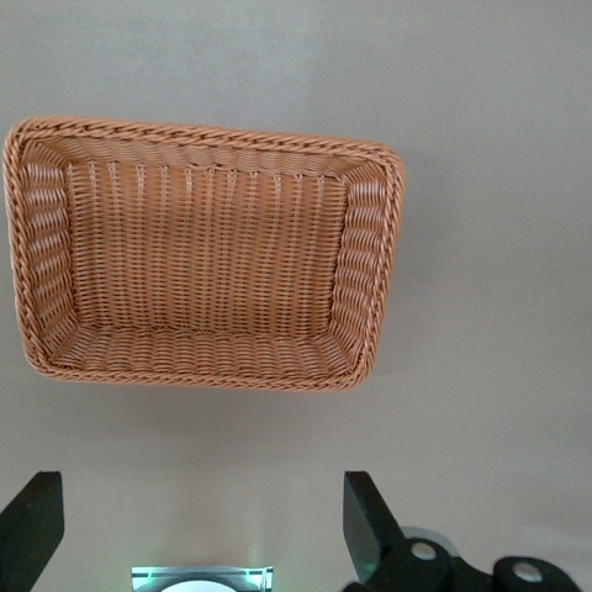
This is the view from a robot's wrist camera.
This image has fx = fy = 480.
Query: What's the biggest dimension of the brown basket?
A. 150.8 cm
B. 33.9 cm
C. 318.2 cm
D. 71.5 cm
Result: B
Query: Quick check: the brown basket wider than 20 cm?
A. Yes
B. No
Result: A
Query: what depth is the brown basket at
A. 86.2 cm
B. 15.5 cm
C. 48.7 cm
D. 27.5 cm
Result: C
